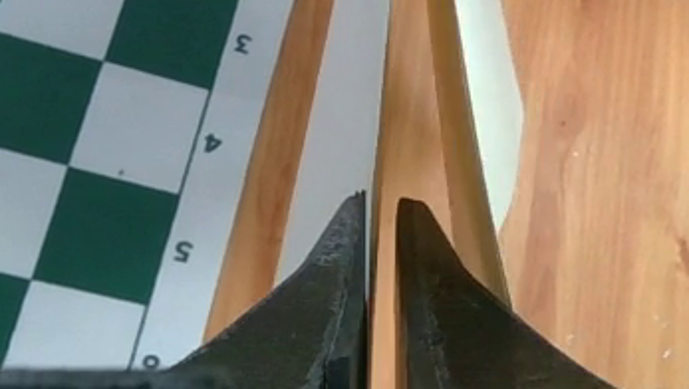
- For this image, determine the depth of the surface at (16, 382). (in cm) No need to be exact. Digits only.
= 4
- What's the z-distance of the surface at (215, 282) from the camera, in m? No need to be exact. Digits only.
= 0.29
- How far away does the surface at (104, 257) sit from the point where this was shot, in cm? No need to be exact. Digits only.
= 28
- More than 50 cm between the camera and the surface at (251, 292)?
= No
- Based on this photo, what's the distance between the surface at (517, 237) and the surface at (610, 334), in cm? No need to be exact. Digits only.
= 5
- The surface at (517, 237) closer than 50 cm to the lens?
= Yes
